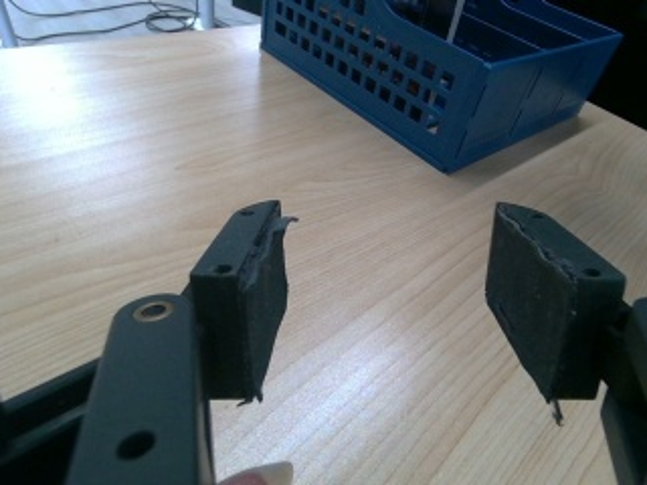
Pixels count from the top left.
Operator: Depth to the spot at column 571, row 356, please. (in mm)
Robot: 77 mm, roughly.
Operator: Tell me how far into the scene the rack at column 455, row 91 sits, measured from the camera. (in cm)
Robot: 30.6 cm, roughly.
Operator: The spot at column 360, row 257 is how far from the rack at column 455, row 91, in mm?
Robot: Looks like 144 mm.
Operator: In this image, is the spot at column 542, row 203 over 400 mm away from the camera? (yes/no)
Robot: no
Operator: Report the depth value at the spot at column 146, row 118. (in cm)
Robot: Depth: 33.6 cm.
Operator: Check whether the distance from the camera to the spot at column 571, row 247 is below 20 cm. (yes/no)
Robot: yes
